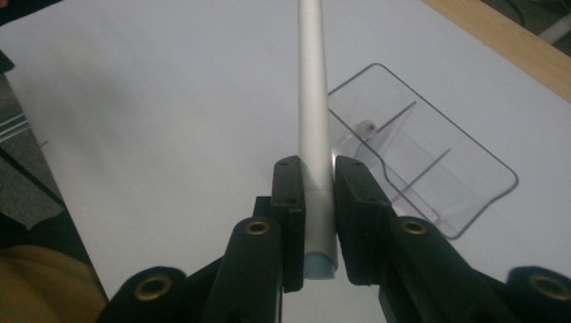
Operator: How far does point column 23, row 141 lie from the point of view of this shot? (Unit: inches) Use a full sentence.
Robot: The distance from the camera to point column 23, row 141 is 42 in.
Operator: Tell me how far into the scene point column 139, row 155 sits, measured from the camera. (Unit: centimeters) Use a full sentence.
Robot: From where the picture was taken, point column 139, row 155 is about 30 cm away.
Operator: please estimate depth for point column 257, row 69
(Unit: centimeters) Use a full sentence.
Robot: Measured from the camera, point column 257, row 69 is 36 cm away.
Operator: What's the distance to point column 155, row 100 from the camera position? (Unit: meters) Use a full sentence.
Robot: The camera is separated from point column 155, row 100 by 0.34 m.
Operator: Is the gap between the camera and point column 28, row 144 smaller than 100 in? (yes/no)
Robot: Yes.
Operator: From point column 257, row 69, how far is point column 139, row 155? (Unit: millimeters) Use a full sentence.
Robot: A straight line from point column 257, row 69 to point column 139, row 155 would be 168 mm long.
